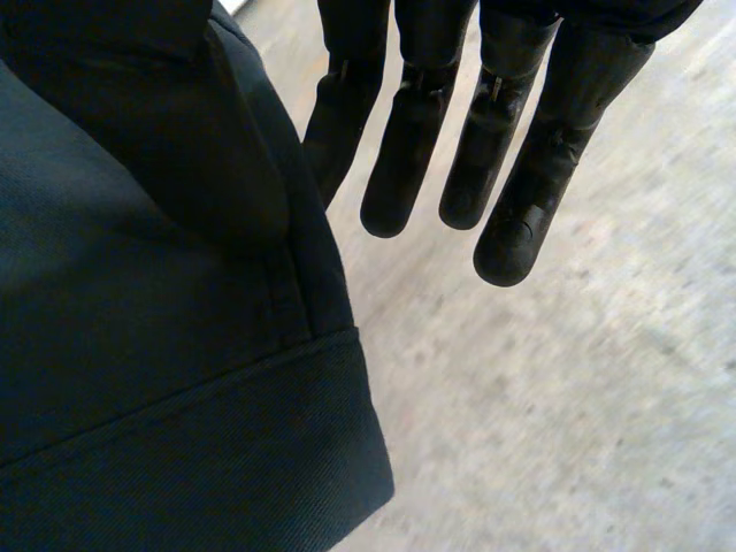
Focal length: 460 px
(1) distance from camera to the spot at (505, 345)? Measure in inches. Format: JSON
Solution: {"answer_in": 22.6}
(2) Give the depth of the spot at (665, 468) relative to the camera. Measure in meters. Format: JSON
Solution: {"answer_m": 0.497}
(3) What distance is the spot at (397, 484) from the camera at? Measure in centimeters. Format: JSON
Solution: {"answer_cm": 56.3}
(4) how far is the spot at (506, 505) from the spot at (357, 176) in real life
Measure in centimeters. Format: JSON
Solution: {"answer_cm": 48.4}
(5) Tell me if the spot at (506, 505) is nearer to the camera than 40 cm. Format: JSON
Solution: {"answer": false}
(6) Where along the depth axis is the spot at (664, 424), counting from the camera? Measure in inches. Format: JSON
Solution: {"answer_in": 20.0}
